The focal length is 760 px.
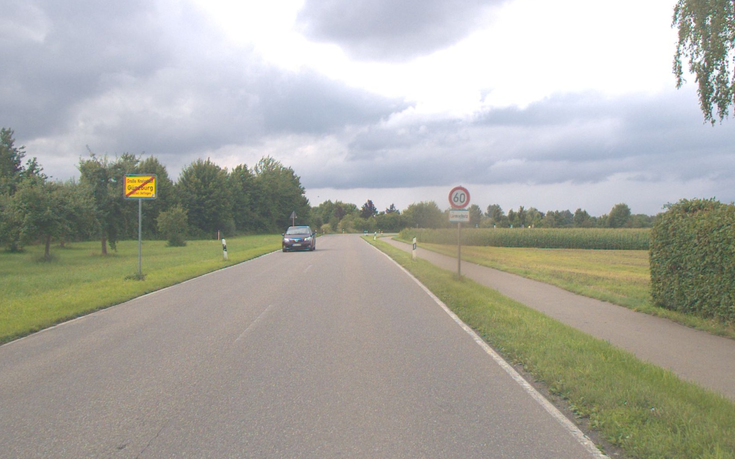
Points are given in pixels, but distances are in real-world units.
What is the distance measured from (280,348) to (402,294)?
714 centimetres

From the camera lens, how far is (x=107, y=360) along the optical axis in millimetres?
8521

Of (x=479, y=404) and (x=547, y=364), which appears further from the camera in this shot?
(x=547, y=364)

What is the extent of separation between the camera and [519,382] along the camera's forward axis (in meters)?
7.38

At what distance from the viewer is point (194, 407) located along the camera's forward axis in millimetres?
6205

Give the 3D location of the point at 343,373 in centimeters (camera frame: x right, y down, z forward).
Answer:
(-24, 140, 774)

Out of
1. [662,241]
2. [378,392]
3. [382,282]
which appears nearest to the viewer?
[378,392]

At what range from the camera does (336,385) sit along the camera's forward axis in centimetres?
710

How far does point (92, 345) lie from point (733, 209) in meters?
12.8

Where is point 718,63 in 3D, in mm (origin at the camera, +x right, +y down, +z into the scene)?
(6441, -2916, 13851)

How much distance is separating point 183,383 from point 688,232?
43.3 feet

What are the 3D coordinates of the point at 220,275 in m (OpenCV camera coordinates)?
(-4.47, 1.34, 23.13)

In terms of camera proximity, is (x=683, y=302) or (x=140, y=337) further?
(x=683, y=302)

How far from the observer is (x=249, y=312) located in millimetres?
12943

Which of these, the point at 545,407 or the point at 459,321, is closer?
the point at 545,407

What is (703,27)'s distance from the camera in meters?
14.5

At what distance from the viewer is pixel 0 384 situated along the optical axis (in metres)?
7.27

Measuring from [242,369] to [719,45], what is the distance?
10696mm

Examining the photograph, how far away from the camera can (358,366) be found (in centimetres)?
802

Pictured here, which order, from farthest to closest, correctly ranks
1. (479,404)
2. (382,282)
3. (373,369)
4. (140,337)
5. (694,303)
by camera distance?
(382,282), (694,303), (140,337), (373,369), (479,404)

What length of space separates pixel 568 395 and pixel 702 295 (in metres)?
10.6

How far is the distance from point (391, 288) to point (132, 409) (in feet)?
38.4

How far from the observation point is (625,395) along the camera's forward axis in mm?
6663
